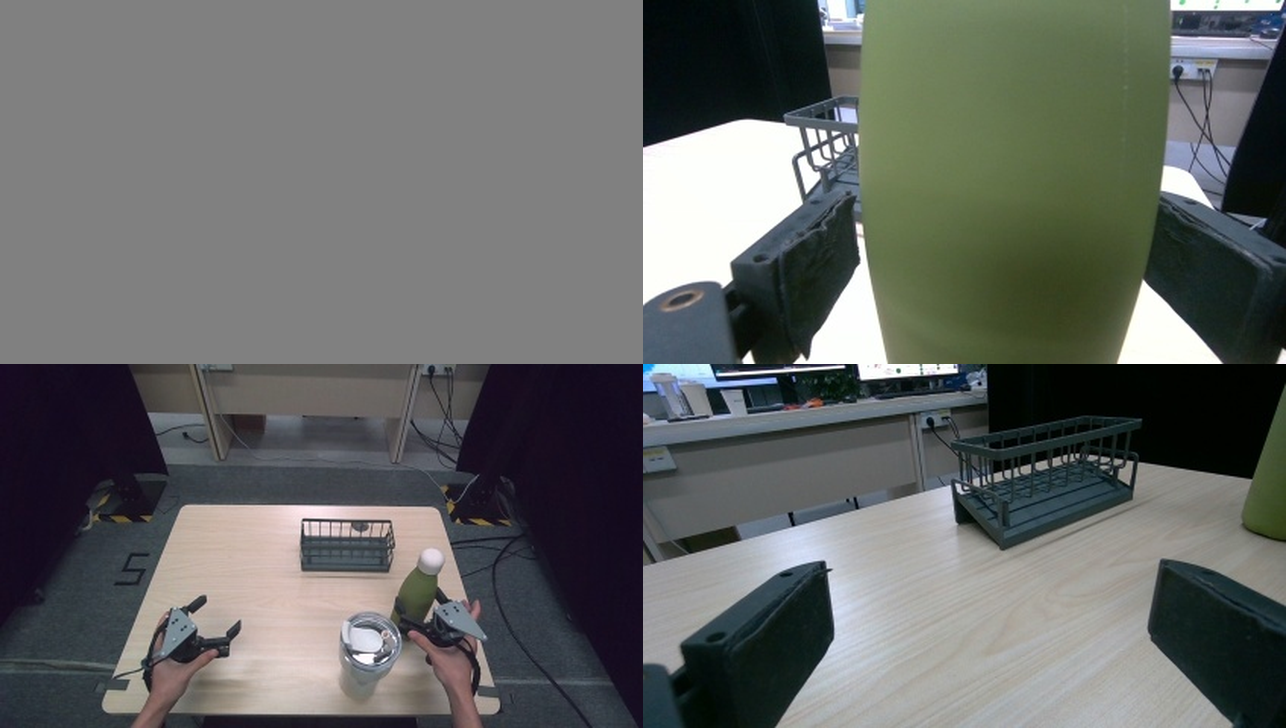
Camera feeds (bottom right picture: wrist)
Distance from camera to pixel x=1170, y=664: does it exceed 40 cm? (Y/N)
N
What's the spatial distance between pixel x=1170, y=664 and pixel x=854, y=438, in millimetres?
As the crow flies, pixel x=1170, y=664 to pixel x=854, y=438 is 1562 mm.
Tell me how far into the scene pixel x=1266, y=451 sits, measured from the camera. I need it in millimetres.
Pixel x=1266, y=451 has a depth from the camera of 310 mm.
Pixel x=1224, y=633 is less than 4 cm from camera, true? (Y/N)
N
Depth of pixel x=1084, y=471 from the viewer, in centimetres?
Measured from the camera, pixel x=1084, y=471 is 43.7 cm away.
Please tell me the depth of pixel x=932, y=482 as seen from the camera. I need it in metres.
In this image, the depth of pixel x=932, y=482 is roughly 1.884 m.
